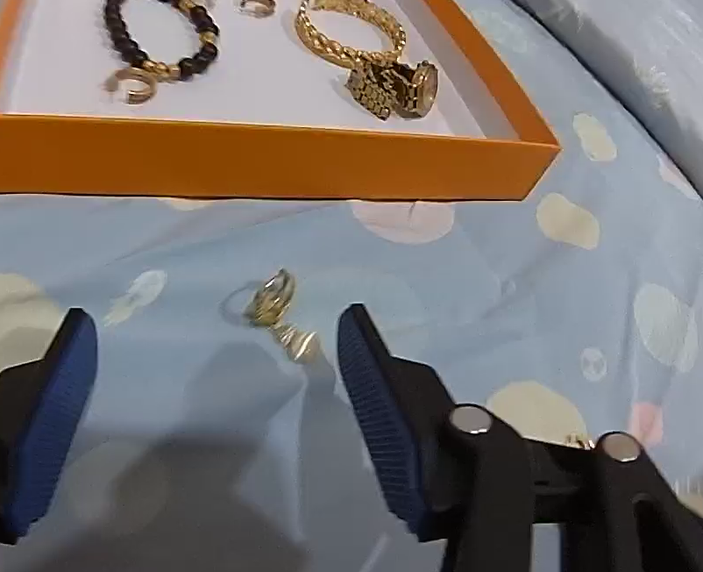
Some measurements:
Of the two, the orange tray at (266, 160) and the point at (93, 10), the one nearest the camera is the orange tray at (266, 160).
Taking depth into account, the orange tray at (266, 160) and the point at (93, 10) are 0.126 m apart.
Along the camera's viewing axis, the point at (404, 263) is 0.181 m out.
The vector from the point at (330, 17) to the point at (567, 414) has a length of 0.216 m.
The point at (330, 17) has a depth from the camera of 0.254 m.
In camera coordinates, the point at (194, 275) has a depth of 0.148 m.
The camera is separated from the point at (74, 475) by 0.110 m.
